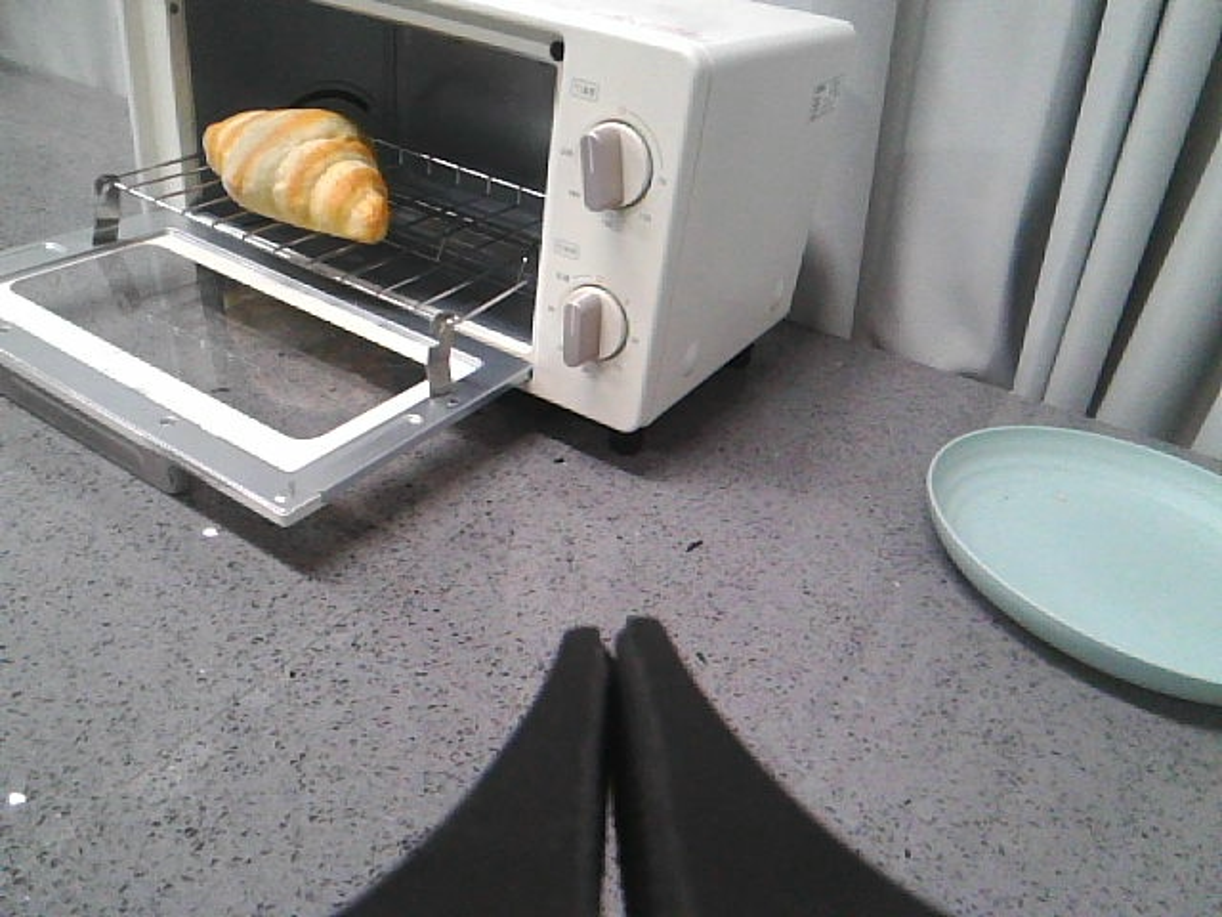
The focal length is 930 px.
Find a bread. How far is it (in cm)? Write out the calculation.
Location: (298, 167)
Edges: (286, 219), (313, 110)
Apparent size = sqrt((313 - 286)^2 + (219 - 110)^2) = 112 px
Actual size ≈ 6.1 cm
Depth = focal length * actual size / apparent size = 930 * 6.1 / 112 = 50.7 cm
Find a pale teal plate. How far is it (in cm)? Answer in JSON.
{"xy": [1089, 533], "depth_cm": 47.8}
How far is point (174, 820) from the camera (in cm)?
27.9
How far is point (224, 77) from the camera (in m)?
0.556
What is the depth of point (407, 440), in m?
0.416
